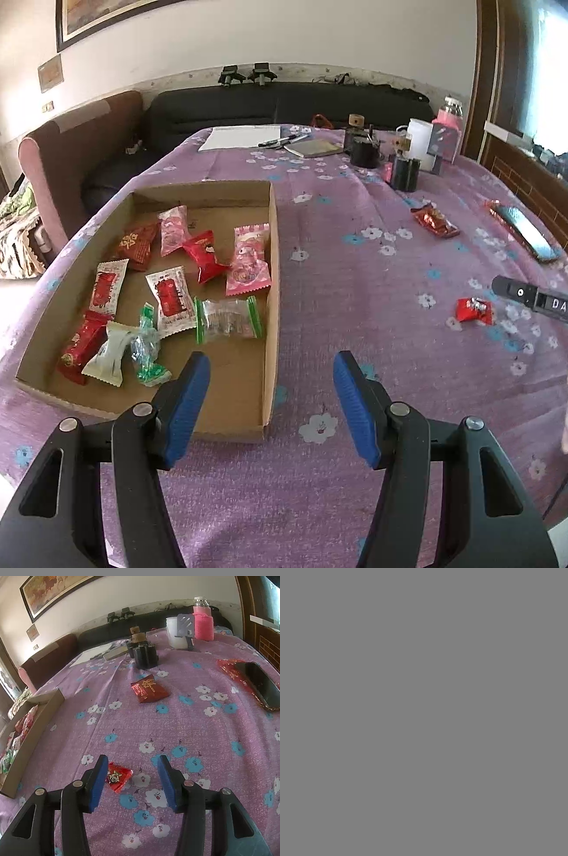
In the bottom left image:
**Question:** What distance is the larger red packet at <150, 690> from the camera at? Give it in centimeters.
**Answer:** about 22.7 cm

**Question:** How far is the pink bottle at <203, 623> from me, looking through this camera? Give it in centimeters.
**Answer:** about 32.3 cm

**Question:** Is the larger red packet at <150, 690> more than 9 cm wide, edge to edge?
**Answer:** no

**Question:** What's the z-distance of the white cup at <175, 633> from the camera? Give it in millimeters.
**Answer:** about 320 mm

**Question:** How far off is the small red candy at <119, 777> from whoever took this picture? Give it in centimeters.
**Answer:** about 14.1 cm

